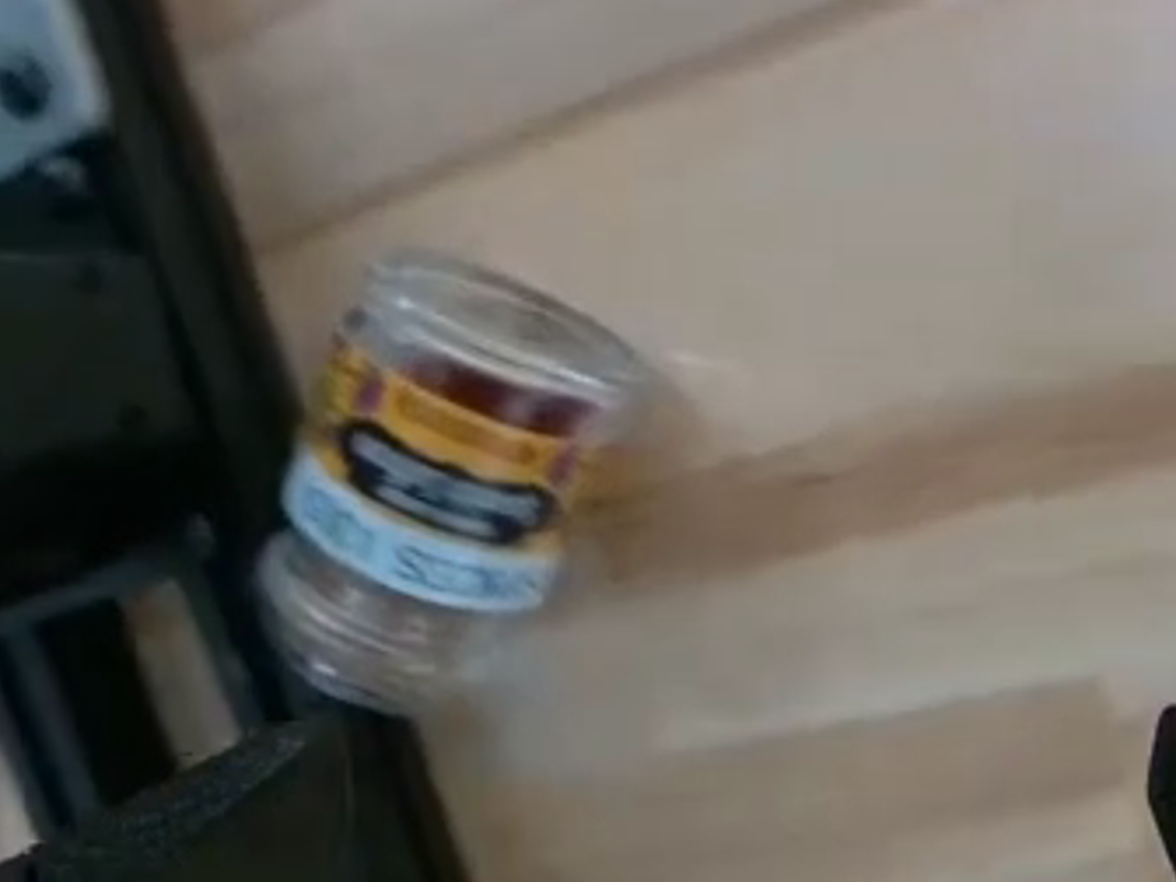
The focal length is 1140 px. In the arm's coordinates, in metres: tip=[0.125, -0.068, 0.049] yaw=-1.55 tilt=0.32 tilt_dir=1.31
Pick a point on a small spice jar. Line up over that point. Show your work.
Small spice jar: at (481, 386)
Spot straight below the gripper: (856, 574)
Gap right in the image ≈ -0.042 m
Gap up in the image ≈ 0.031 m
Image right, in the arm's axes = (cos(yaw), sin(yaw)) = (cos(-1.55), sin(-1.55)) = (0.021, -1.000)
Image up, in the arm's axes = (-sin(yaw), cos(yaw)) = (1.000, 0.021)
Move = gap right * image right + gap up * image up = -0.042 * (0.021, -1.000) + 0.031 * (1.000, 0.021) = (0.030, 0.043) m
New position = tip + move = (0.125, -0.068) + (0.030, 0.043) = (0.155, -0.025) m
Distance to move = sqrt(0.030^2 + 0.043^2) = 0.052 m
Lined up before the move (within 0.02 m)? 0.052 >= 0.02, so no
